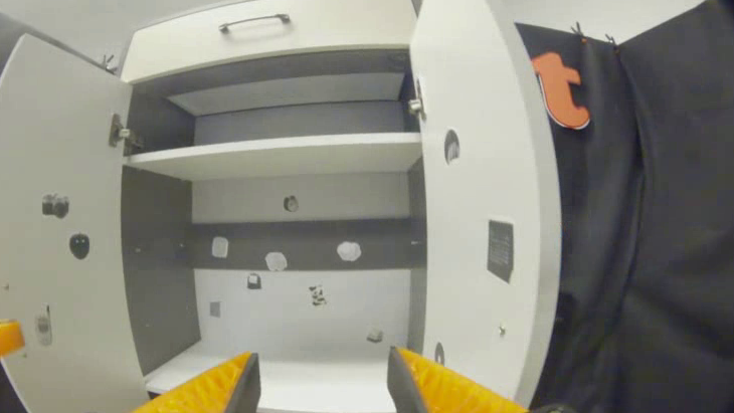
<question>I want to know how far pixel [241, 287] is from the camera. Measure in mm. No need to be exact. Return JSON.</question>
<answer>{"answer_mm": 652}</answer>
<question>Let me check the distance from pixel [149, 55] to pixel [241, 287]. Measure in mm. No need to be exact. Return JSON.</question>
<answer>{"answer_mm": 559}</answer>
<question>Which one is farther, camera-wise: pixel [128, 99] or pixel [474, 371]? Return JSON.</question>
<answer>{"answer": "pixel [128, 99]"}</answer>
<question>Of the two, pixel [292, 173] and pixel [100, 71], which is closest to the camera? Return JSON.</question>
<answer>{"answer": "pixel [100, 71]"}</answer>
<question>Camera distance of pixel [105, 217]? Measure in mm. No need to be exact. Return JSON.</question>
<answer>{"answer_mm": 360}</answer>
<question>What's the range from the camera to pixel [149, 55]? Measure in mm. No need to be exact. Return JSON.</question>
<answer>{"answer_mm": 358}</answer>
<question>What's the distance between pixel [474, 371] and pixel [292, 173]? Measure in mm. No need to be exact. Return JSON.</question>
<answer>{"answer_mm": 505}</answer>
<question>dist pixel [105, 217] to pixel [100, 71]? Measure in mm. No need to be exact. Return JSON.</question>
<answer>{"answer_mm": 255}</answer>
